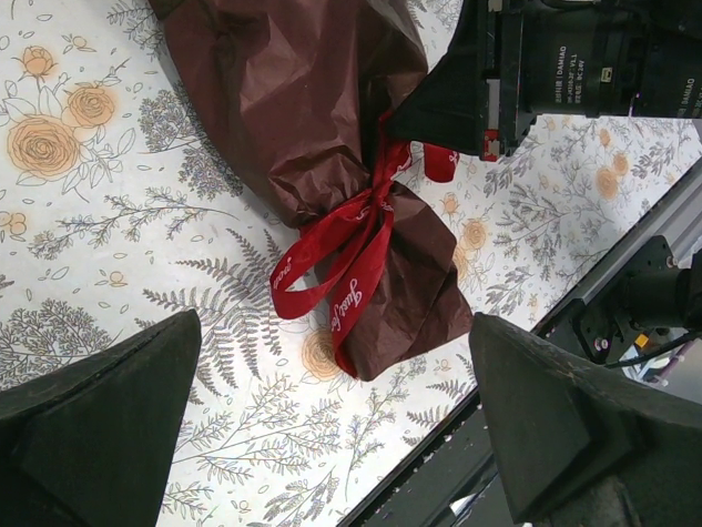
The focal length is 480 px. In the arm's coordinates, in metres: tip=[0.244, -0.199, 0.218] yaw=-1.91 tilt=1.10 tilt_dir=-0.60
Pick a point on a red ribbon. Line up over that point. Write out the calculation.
Red ribbon: pixel (355, 227)
Where the gripper would land: (204, 336)
Error right in the picture ≈ 0.094 m
Error up in the picture ≈ 0.078 m
Picture right, in the arm's axes = (cos(yaw), sin(yaw)) = (cos(-1.91), sin(-1.91)) = (-0.333, -0.943)
Picture up, in the arm's axes = (-sin(yaw), cos(yaw)) = (0.943, -0.333)
Move = error right * picture right + error up * picture up = 0.094 * (-0.333, -0.943) + 0.078 * (0.943, -0.333) = (0.042, -0.115) m
Target = tip + move = (0.244, -0.199) + (0.042, -0.115) = (0.286, -0.314) m
Distance to move = sqrt(0.042^2 + (-0.115)^2) = 0.122 m
Lined up already (within 0.02 m)? 0.122 >= 0.02, so no
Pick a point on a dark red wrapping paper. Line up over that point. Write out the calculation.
Dark red wrapping paper: pixel (296, 63)
Where the gripper would land: (204, 336)
Error right in the picture ≈ 0.034 m
Error up in the picture ≈ 0.172 m
Picture right, in the arm's axes = (cos(yaw), sin(yaw)) = (cos(-1.91), sin(-1.91)) = (-0.333, -0.943)
Picture up, in the arm's axes = (-sin(yaw), cos(yaw)) = (0.943, -0.333)
Move = error right * picture right + error up * picture up = 0.034 * (-0.333, -0.943) + 0.172 * (0.943, -0.333) = (0.151, -0.089) m
Target = tip + move = (0.244, -0.199) + (0.151, -0.089) = (0.395, -0.288) m
Distance to move = sqrt(0.151^2 + (-0.089)^2) = 0.175 m
Lined up already (within 0.02 m)? 0.175 >= 0.02, so no
